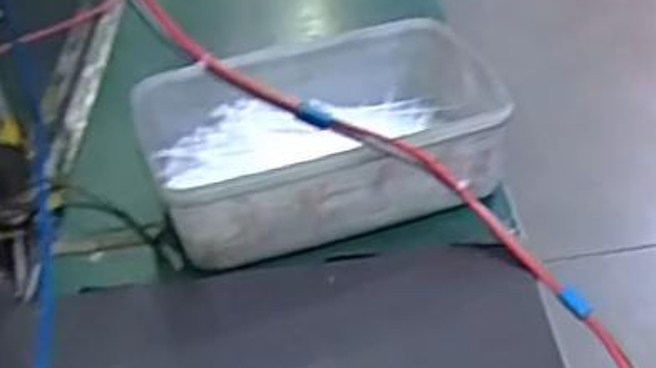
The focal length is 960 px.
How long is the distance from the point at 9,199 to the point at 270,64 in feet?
0.632

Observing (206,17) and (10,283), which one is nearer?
(10,283)

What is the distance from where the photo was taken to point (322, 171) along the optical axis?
55.4 cm

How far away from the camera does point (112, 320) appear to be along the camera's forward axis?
55.9cm

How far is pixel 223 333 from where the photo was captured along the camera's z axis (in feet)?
1.776

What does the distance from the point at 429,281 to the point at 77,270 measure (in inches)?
8.73

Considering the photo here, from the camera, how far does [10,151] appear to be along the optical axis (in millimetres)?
602

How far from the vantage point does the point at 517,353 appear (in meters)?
0.519

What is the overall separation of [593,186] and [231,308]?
5.187ft

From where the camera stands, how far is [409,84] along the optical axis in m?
0.689

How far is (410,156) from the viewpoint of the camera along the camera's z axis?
0.558 m

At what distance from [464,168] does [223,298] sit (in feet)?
0.543

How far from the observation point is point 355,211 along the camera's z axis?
0.585 meters

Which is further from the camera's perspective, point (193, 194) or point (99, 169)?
point (99, 169)

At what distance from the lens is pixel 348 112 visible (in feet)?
2.297

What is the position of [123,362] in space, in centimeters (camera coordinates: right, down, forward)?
(-11.1, 9.7, 53.4)

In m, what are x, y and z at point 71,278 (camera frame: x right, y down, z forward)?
(-0.157, 0.058, 0.608)

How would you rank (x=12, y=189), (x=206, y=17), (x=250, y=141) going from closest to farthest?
1. (x=12, y=189)
2. (x=250, y=141)
3. (x=206, y=17)

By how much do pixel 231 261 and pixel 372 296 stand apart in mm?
94

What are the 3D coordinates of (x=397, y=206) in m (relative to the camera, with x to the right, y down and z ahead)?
(0.043, 0.014, 0.587)

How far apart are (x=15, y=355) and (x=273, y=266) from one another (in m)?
0.150

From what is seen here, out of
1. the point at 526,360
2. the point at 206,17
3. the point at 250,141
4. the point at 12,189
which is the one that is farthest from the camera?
the point at 206,17

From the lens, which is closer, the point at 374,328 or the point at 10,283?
the point at 374,328
